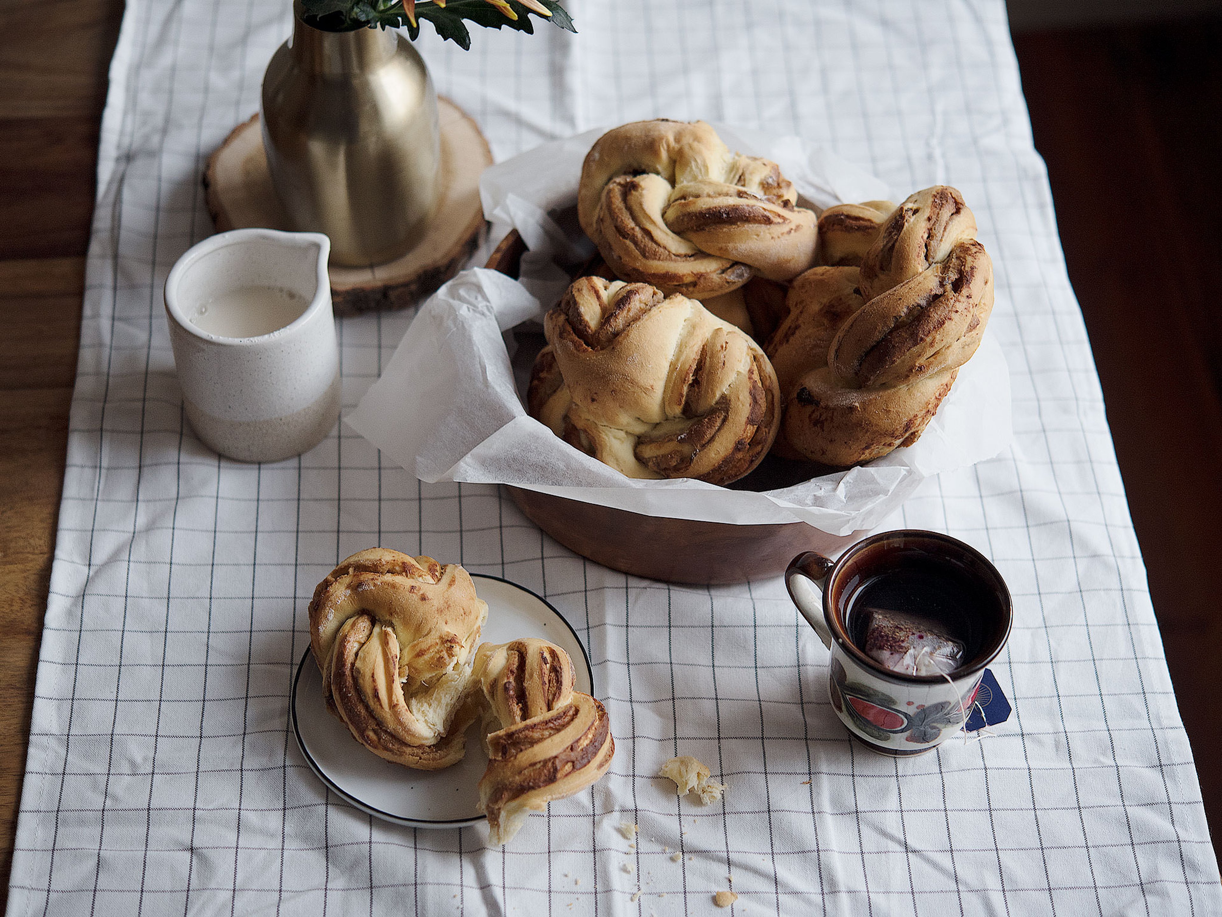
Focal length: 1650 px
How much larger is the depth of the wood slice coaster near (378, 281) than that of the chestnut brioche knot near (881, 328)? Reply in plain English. 0.177 m farther.
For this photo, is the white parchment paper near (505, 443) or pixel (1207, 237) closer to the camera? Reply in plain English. The white parchment paper near (505, 443), it seems.
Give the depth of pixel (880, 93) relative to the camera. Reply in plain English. Looks like 1.025 m.
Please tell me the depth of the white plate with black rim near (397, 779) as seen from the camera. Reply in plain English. Depth: 0.719 m.
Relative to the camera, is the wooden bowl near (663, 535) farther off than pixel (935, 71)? no
